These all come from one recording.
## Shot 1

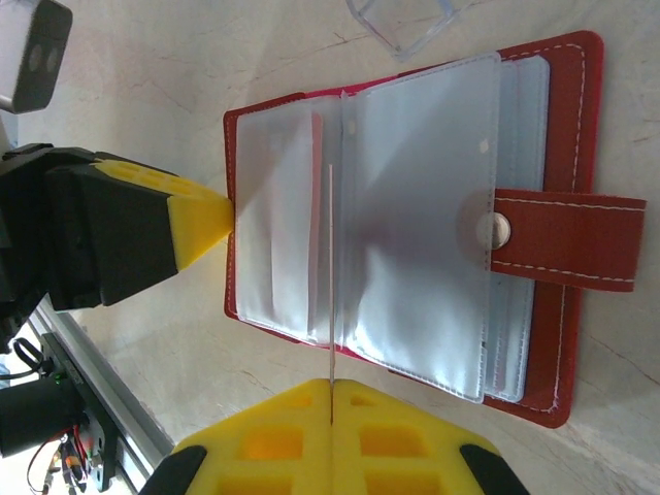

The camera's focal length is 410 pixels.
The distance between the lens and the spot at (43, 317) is 19 in.
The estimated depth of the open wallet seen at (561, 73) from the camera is 4 in.
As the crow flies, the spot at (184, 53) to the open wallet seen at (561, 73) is 8 in.
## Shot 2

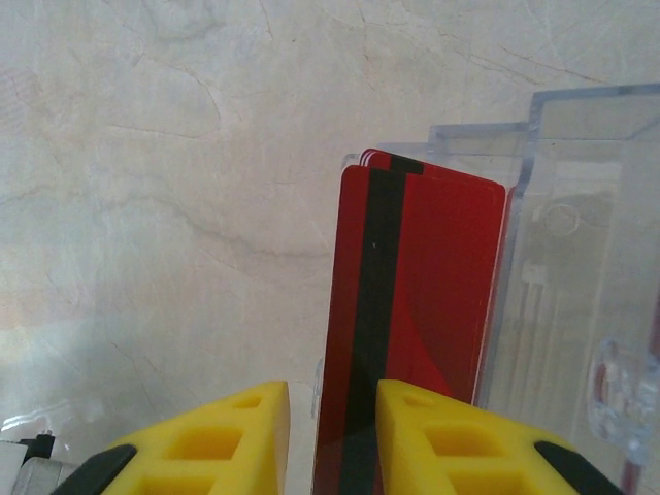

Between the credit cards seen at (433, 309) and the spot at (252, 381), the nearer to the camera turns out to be the credit cards seen at (433, 309).
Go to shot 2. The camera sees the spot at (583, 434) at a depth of 6 in.
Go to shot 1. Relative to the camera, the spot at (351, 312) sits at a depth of 6 in.
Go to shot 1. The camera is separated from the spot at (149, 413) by 12 in.
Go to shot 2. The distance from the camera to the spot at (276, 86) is 9 in.
